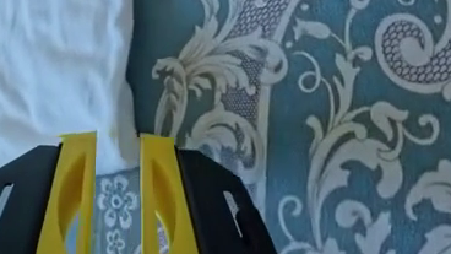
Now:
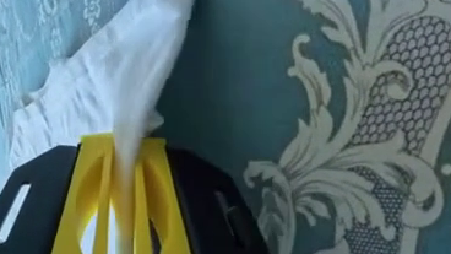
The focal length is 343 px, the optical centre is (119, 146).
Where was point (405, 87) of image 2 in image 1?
[264, 0]
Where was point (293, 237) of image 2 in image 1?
[185, 108]
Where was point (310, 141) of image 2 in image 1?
[202, 39]
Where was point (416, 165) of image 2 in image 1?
[269, 44]
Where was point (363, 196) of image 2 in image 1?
[234, 69]
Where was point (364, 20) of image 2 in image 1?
out of view
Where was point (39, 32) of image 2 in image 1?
out of view
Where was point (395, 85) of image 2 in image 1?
out of view
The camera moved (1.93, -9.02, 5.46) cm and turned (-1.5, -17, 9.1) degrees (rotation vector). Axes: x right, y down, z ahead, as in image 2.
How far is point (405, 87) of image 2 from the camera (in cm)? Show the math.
Same point in image 1: (264, 0)
Lens distortion: too large to triangulate
Depth ~ 10.1 cm
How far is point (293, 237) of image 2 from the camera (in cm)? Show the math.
Same point in image 1: (185, 108)
Lens distortion: too large to triangulate
Depth ~ 15.7 cm
